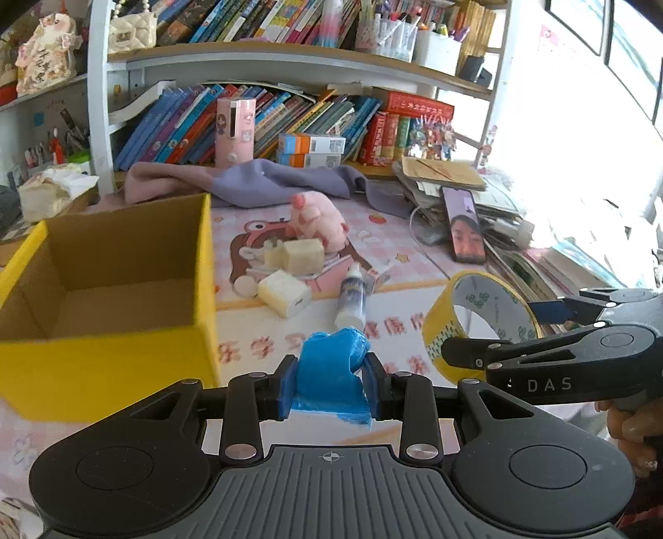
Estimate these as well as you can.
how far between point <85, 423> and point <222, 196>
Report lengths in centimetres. 43.7 cm.
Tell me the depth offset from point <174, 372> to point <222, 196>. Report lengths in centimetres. 33.2 cm.
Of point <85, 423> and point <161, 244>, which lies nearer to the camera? Point <85, 423>.
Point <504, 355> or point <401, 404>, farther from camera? Point <504, 355>.
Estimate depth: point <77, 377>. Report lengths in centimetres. 16.2 cm.
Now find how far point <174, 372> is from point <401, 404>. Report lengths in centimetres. 16.6 cm.
